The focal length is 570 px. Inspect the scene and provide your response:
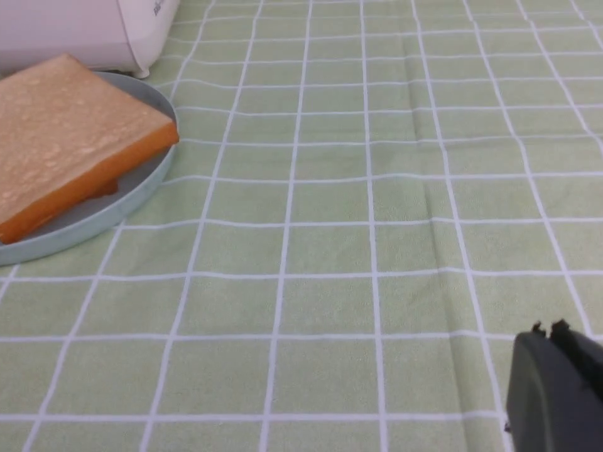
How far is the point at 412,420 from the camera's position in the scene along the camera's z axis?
0.757 feet

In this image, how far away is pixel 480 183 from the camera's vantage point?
33.7 cm

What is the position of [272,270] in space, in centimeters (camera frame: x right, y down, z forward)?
(-1.5, 2.3, 29.9)

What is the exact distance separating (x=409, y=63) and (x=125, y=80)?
8.53 inches

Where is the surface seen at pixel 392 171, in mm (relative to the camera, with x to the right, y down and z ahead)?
(56, -34, 352)

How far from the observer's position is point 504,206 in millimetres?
322

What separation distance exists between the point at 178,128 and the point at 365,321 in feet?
0.688

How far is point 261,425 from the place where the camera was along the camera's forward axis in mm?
235

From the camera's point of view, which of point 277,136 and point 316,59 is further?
point 316,59

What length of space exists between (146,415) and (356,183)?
0.178 metres

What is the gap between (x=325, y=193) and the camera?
34.2cm

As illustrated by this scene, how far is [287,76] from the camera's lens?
1.480 ft

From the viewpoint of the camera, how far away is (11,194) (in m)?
0.305

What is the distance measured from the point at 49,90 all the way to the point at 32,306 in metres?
0.148

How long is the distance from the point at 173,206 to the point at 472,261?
17.5cm

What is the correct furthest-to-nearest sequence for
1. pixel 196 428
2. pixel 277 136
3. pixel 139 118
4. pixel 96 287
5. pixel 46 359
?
pixel 277 136, pixel 139 118, pixel 96 287, pixel 46 359, pixel 196 428

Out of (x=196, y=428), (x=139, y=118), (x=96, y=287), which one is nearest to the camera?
(x=196, y=428)

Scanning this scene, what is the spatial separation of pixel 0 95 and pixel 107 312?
0.563 ft

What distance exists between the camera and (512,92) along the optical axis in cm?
41.1

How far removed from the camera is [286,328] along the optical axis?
0.271 meters

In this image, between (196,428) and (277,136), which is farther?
(277,136)

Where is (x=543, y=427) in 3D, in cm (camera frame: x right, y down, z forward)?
(3.5, 2.9, 8.2)

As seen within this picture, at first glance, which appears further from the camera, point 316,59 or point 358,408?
point 316,59
